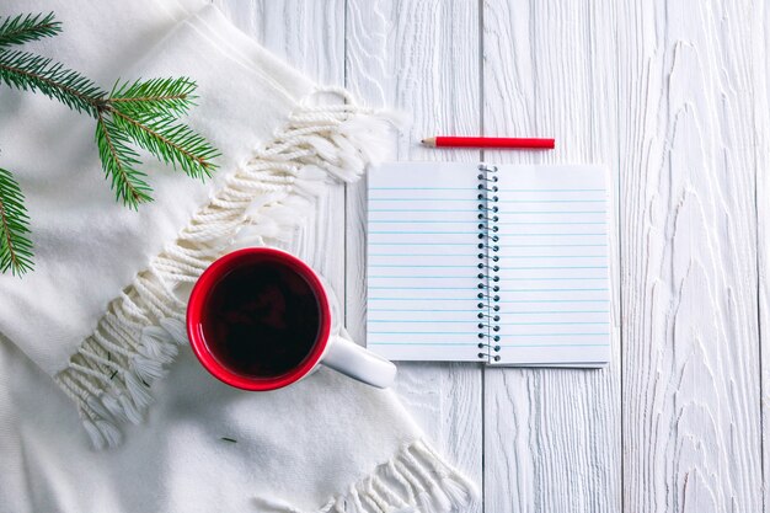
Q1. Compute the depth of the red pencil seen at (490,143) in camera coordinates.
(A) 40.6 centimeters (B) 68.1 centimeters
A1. (B)

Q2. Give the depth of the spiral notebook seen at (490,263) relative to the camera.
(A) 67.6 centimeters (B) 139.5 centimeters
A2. (A)

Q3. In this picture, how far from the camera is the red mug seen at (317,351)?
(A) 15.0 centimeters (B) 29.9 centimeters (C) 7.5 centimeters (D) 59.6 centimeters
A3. (D)

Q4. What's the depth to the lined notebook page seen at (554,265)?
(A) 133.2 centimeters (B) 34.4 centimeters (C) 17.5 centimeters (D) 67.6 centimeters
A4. (D)

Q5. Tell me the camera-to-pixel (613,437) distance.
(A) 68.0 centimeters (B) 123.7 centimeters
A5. (A)

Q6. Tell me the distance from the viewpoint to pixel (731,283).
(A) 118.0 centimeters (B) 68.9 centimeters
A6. (B)

